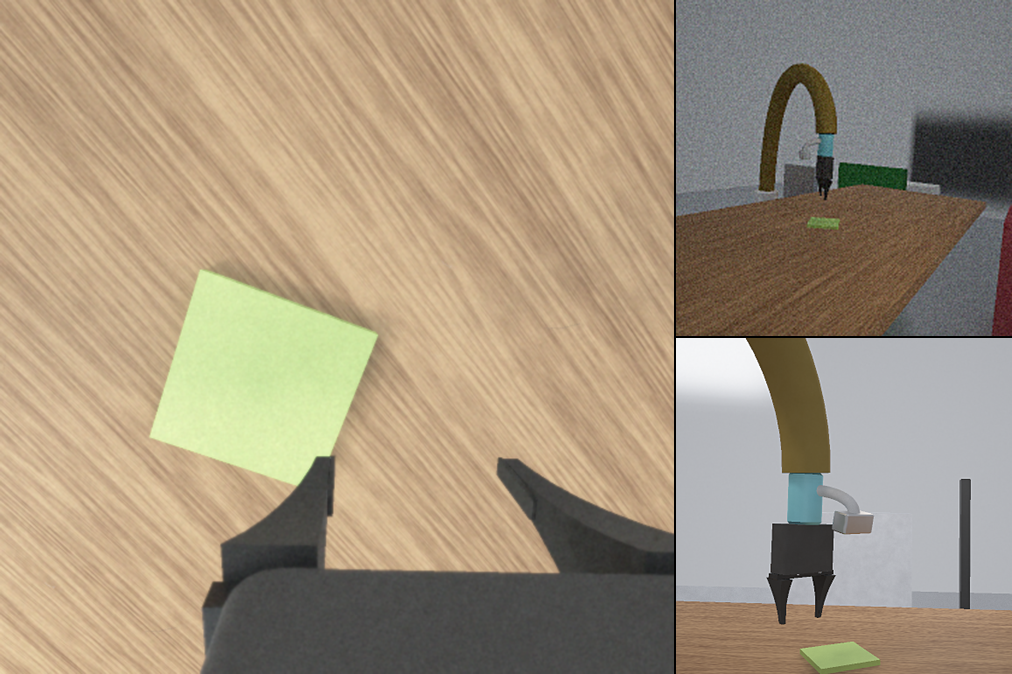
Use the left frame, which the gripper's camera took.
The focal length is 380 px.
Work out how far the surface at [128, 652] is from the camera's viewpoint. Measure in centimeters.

About 20.1cm.

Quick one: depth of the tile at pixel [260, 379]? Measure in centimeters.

About 16.7cm.

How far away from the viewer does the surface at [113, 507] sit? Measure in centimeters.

About 18.5cm.

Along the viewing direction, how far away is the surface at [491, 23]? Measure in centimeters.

About 14.8cm.

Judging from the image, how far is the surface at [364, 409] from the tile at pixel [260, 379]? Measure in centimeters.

About 5.0cm.

